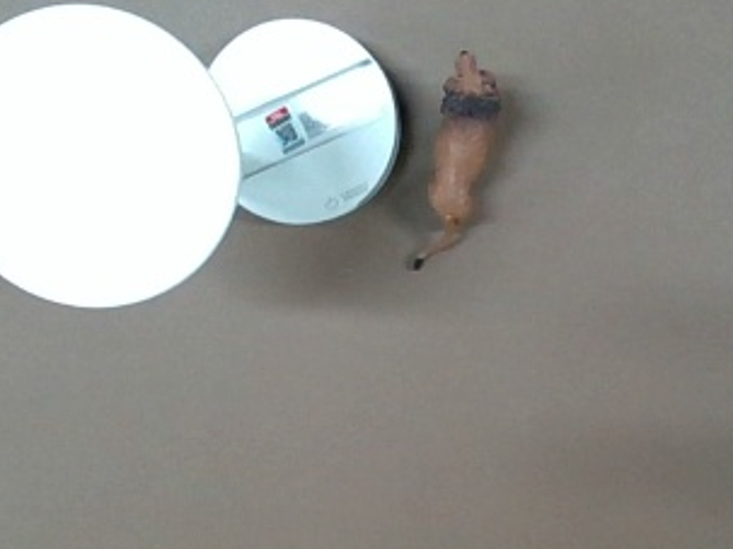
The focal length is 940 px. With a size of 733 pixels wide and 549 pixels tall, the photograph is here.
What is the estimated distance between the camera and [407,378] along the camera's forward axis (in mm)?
607

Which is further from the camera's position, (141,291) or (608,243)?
(608,243)

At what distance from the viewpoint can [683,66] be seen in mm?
567

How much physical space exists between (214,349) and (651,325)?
0.28 m

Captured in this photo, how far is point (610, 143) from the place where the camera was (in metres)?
0.58

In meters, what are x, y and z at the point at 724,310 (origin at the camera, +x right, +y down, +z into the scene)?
(0.228, 0.023, 0.578)

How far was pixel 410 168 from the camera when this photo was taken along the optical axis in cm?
59.4

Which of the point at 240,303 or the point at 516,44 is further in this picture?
the point at 240,303

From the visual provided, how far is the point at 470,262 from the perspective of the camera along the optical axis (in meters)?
0.59

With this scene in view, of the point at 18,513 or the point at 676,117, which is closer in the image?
the point at 676,117

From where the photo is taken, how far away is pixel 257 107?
0.57 meters

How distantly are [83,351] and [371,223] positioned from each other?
208 mm

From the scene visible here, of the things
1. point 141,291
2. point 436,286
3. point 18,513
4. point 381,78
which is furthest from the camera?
point 18,513

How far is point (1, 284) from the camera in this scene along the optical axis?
63.3cm

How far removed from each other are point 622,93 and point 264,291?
0.26 m

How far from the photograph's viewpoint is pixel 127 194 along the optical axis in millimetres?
389

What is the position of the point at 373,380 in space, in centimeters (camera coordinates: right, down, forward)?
(0.5, 7.0, 61.0)

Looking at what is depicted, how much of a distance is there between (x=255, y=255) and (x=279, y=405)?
0.10m

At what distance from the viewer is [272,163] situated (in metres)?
0.58

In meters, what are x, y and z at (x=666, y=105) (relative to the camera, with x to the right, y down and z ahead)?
(0.184, -0.104, 0.570)

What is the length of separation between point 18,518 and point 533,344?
0.37 meters

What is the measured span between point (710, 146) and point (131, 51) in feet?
1.16

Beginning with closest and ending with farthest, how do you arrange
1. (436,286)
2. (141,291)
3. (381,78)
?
(141,291), (381,78), (436,286)
